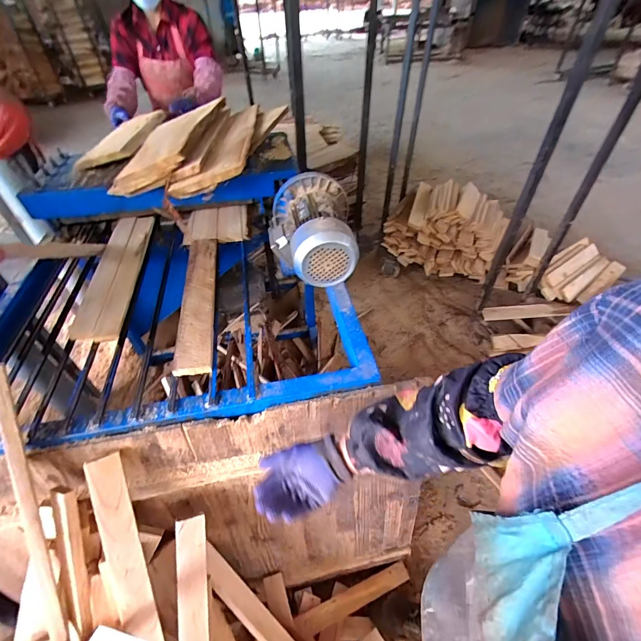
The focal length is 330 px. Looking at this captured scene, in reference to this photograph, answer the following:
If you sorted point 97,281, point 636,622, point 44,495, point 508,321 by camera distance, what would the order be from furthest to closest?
point 508,321 → point 97,281 → point 44,495 → point 636,622

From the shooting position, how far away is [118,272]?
0.86 m

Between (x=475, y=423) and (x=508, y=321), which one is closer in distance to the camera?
(x=475, y=423)

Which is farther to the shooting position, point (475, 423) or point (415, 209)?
point (415, 209)

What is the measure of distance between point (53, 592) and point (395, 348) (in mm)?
1485

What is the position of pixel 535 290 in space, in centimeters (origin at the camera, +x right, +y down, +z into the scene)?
(112.7, -15.7, 175.5)

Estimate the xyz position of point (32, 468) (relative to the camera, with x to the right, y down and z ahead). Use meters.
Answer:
(-0.507, 0.261, 0.590)

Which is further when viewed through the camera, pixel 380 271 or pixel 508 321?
pixel 380 271

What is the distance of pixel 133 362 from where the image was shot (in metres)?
1.55

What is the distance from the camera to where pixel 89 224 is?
1.03 m

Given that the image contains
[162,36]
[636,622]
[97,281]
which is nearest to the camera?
[636,622]

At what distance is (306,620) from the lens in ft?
3.01

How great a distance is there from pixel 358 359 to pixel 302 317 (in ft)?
3.70

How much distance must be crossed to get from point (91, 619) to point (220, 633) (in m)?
0.33

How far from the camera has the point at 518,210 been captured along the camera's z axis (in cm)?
132.2

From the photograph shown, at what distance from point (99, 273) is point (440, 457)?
2.860 ft

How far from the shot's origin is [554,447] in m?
0.22

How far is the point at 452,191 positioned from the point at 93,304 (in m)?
1.86

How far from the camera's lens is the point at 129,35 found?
1346mm

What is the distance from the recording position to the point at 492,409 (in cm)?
36.6

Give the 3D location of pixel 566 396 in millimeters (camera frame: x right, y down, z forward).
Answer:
(159, 49, 216)

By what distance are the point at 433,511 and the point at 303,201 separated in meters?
1.16

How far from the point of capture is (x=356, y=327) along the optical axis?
2.459ft
